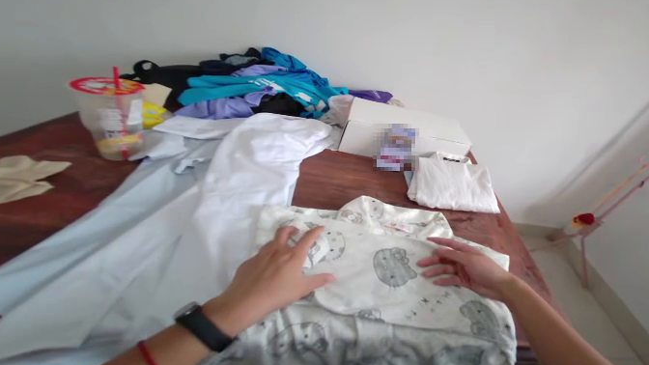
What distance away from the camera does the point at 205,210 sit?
0.540m

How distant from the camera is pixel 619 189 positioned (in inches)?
44.04

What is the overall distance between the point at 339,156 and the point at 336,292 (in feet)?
1.439

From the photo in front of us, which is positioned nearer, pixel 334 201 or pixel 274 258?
pixel 274 258

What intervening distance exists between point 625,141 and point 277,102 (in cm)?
145.6

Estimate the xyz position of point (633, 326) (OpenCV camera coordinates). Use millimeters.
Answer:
(1382, 891, 1164)

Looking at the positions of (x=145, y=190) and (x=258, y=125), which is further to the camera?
(x=258, y=125)

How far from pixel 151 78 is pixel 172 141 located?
13.69 inches

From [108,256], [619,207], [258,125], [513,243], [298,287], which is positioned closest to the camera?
[298,287]

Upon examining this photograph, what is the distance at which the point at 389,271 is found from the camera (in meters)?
0.489

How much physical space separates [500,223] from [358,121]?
0.470m

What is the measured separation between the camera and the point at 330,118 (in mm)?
904

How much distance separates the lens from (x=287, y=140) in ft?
2.344

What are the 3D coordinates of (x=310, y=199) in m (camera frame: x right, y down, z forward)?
(-0.021, 0.041, 0.626)

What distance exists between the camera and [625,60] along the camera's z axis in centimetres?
78.4

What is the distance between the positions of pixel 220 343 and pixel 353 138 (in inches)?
21.31

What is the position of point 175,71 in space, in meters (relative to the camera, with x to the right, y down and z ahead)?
(-0.402, -0.415, 0.934)

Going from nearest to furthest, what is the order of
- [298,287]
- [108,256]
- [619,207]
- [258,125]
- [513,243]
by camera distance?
[298,287] < [108,256] < [513,243] < [258,125] < [619,207]

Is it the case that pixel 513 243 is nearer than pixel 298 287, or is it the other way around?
pixel 298 287

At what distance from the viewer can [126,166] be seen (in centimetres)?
66.3

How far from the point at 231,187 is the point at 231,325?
0.313 metres

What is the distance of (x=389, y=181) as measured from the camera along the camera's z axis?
28.50 inches

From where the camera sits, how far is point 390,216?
603mm
